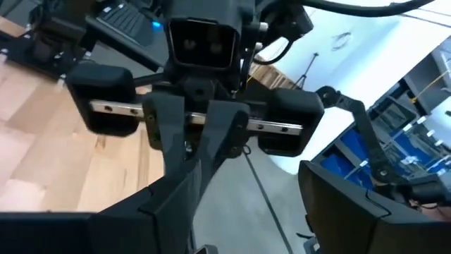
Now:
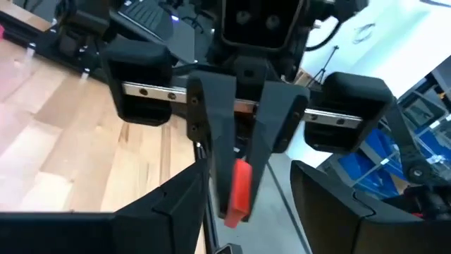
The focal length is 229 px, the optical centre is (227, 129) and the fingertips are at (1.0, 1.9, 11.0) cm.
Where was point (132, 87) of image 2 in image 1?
[97, 105]
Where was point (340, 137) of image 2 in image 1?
[287, 142]
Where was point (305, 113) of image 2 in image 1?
[252, 124]
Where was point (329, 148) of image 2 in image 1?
[277, 152]
